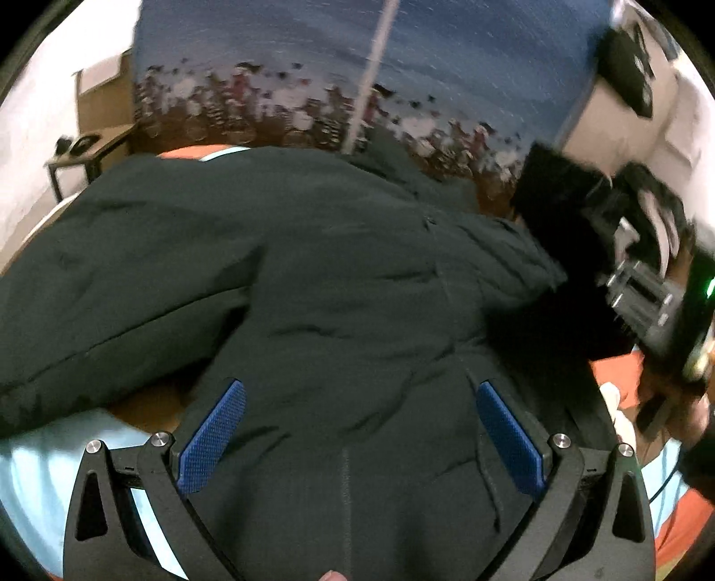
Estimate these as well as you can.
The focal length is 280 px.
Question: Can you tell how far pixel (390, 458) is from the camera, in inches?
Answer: 7.0 inches.

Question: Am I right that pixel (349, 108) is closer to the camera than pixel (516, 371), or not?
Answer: No.

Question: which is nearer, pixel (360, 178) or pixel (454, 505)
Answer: Pixel (454, 505).

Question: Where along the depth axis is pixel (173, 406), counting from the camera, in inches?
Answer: 6.2 inches.

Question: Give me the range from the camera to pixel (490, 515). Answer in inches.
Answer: 6.1 inches.

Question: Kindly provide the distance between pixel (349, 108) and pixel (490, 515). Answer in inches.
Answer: 33.8 inches.

